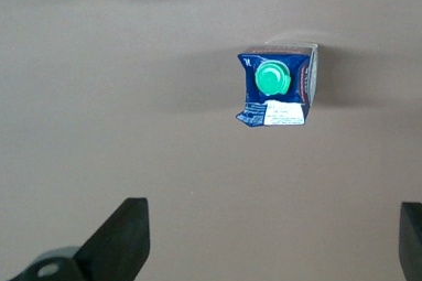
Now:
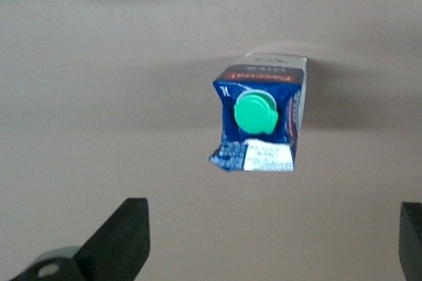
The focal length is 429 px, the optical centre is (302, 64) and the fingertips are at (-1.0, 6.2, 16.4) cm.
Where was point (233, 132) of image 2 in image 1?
[254, 95]
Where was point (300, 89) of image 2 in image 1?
[309, 61]
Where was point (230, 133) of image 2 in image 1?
[253, 95]
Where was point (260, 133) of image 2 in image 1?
[276, 94]
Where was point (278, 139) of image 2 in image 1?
[291, 99]
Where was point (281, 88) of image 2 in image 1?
[293, 58]
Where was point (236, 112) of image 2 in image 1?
[257, 78]
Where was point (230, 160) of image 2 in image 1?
[253, 117]
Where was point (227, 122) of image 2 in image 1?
[250, 87]
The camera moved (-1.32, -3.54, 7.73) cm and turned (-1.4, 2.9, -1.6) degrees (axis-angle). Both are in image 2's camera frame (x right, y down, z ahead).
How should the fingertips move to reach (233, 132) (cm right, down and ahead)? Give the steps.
Match in image 1: (254, 95)
Lens distortion: small
Corrected for the turn = (254, 95) rotated by (1.4, -2.9, 1.6) degrees = (231, 83)
Shift in y = 83 - 132 = -49 px
Pixels from centre = 83 - 64 = 19 px
Depth = (focal length · move down - pixels from centre · move ahead) / shift = (429 · (-3.54) - 19 · 7.73) / (-49) = (-1518.66 - 146.87) / (-49) = -1665.53 / (-49) = 34.0 cm
Right of the camera = (x - centre x) · depth / focal length = (233 - 302) · 34.0 / 429 = -5.5 cm
Down from the camera = (y - centre y) · depth / focal length = (132 - 64) · 34.0 / 429 = 5.4 cm
Offset = (right, down, depth) - fingertips = (-5.5, 5.4, 34.0) - (-1.0, 6.2, 16.4) = (-4.5, -0.8, 17.6) cm
Between the fingers? no
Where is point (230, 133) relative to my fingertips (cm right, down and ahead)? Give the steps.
Match in image 1: (253, 95)
Lens distortion: small
Corrected for the turn = (253, 95) rotated by (1.4, -2.9, 1.6) degrees = (230, 83)
Shift in y = 83 - 133 = -50 px
Pixels from centre = 83 - 64 = 19 px
Depth = (focal length · move down - pixels from centre · move ahead) / shift = (429 · (-3.54) - 19 · 7.73) / (-50) = (-1518.66 - 146.87) / (-50) = -1665.53 / (-50) = 33.3 cm
Right of the camera = (x - centre x) · depth / focal length = (230 - 302) · 33.3 / 429 = -5.6 cm
Down from the camera = (y - centre y) · depth / focal length = (133 - 64) · 33.3 / 429 = 5.4 cm
Offset = (right, down, depth) - fingertips = (-5.6, 5.4, 33.3) - (-1.0, 6.2, 16.4) = (-4.6, -0.8, 16.9) cm
Between the fingers? no
